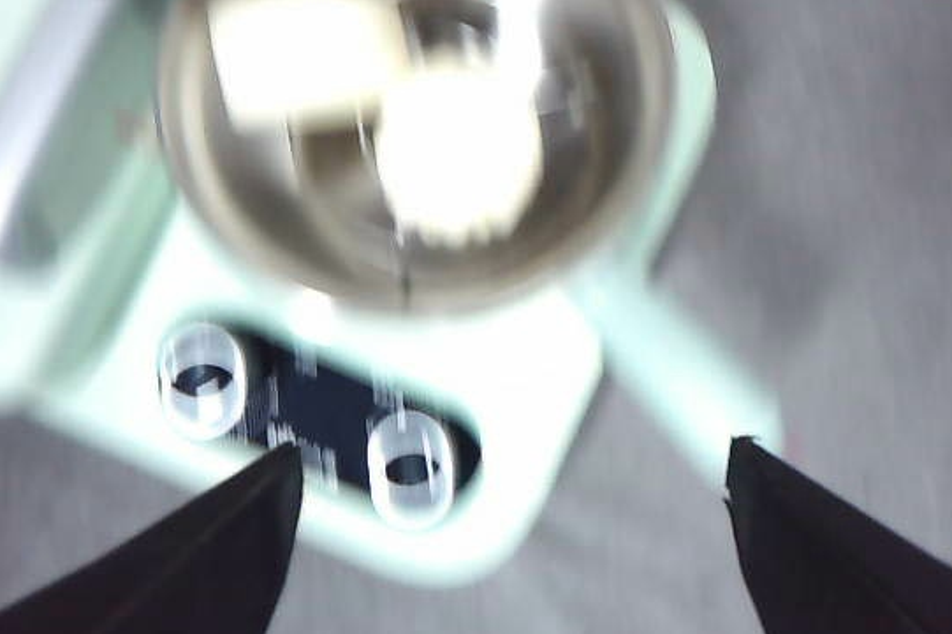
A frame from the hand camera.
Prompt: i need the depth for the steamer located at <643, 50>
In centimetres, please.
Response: 23.8 cm

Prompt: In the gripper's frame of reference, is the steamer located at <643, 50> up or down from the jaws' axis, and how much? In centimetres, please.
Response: 4.9 cm up

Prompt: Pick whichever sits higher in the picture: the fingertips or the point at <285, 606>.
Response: the fingertips

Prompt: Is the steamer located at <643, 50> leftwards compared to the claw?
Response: no

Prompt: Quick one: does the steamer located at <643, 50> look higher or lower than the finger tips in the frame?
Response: higher

